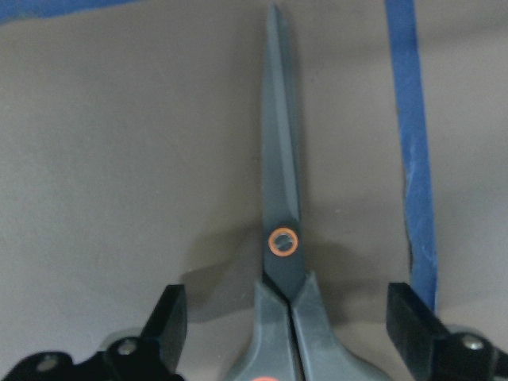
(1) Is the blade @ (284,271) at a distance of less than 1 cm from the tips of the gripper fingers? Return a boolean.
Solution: False
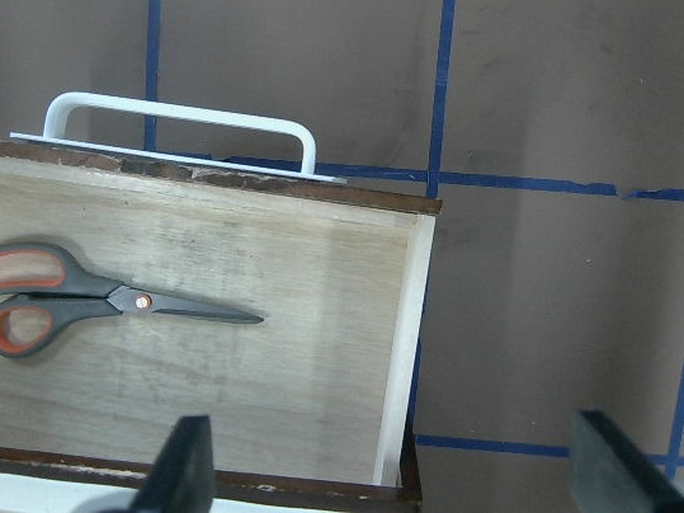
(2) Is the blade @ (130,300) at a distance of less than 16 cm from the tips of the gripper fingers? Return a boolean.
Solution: False
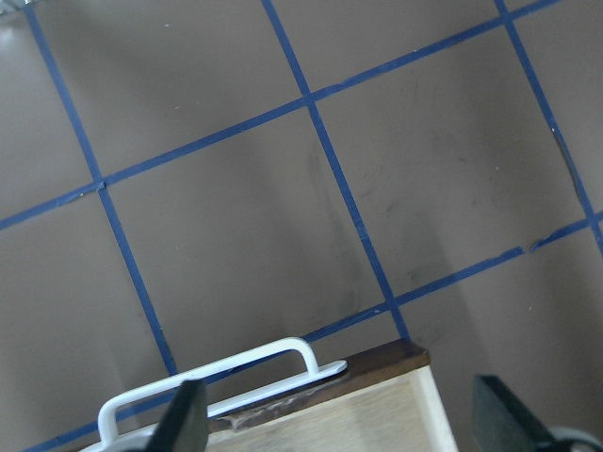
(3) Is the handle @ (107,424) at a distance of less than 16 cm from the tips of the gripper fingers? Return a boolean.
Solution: False
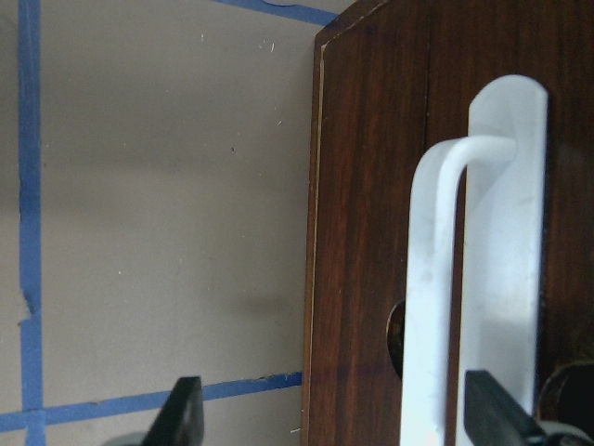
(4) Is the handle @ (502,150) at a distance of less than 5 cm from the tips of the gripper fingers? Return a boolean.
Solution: False
